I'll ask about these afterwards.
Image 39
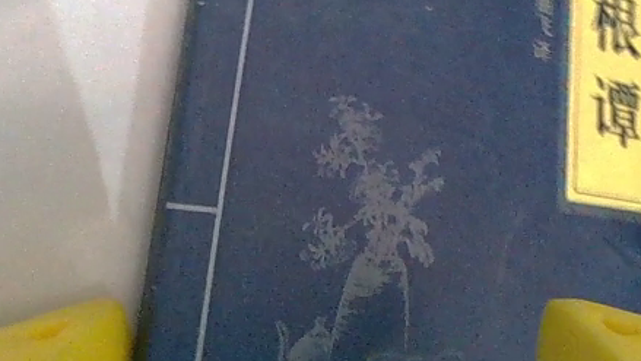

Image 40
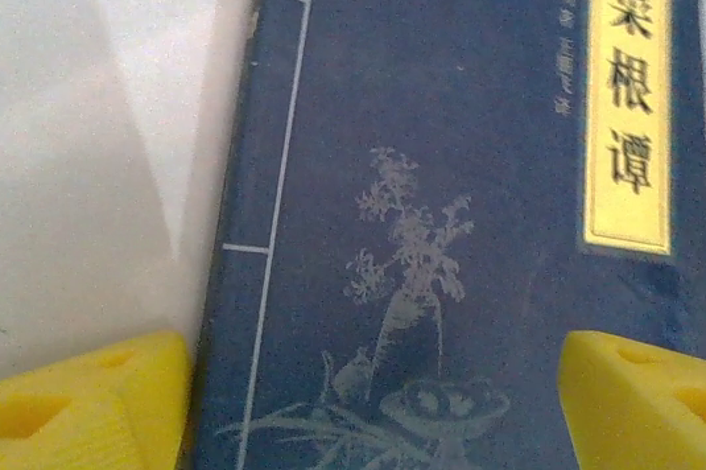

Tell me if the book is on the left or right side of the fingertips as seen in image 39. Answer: right
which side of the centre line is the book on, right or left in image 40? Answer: right
